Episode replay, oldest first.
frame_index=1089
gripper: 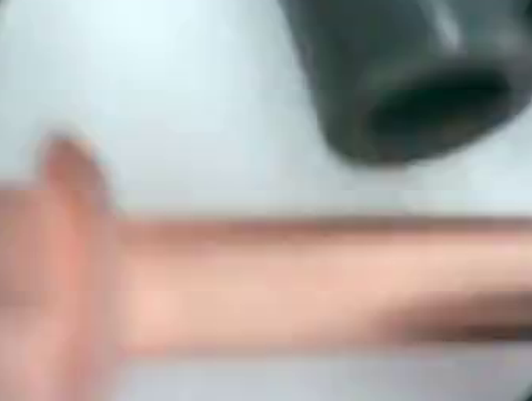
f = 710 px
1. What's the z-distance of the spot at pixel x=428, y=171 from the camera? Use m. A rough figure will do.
0.15 m.
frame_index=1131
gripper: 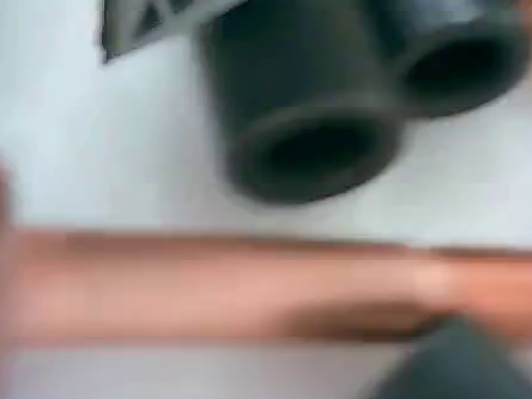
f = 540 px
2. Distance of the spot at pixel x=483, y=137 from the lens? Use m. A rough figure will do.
0.13 m.
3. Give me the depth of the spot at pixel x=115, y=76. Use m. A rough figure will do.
0.13 m.
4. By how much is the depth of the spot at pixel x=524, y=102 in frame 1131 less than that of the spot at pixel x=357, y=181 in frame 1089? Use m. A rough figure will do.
0.03 m.
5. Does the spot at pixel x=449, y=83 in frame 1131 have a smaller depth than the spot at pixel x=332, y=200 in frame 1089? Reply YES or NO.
YES.
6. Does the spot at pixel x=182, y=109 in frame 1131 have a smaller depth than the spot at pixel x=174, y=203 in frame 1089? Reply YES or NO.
YES.
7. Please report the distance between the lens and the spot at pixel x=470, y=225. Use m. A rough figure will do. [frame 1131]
0.14 m.
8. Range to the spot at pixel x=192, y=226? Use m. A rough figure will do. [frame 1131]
0.14 m.
